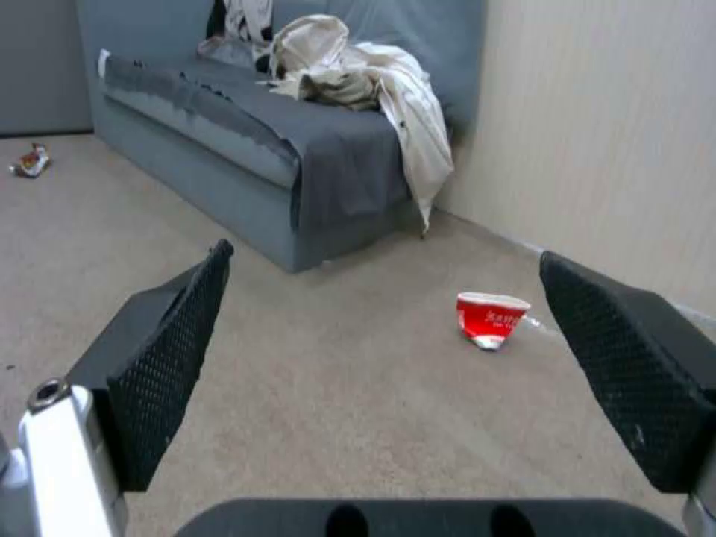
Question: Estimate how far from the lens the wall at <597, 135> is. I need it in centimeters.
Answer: Depth: 105.6 centimeters.

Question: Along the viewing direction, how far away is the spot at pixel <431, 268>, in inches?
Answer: About 40.9 inches from the camera.

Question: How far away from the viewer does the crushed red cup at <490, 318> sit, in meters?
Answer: Roughly 0.759 meters.

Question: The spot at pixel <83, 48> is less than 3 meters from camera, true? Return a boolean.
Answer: true

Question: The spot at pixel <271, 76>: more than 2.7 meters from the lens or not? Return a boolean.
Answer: false

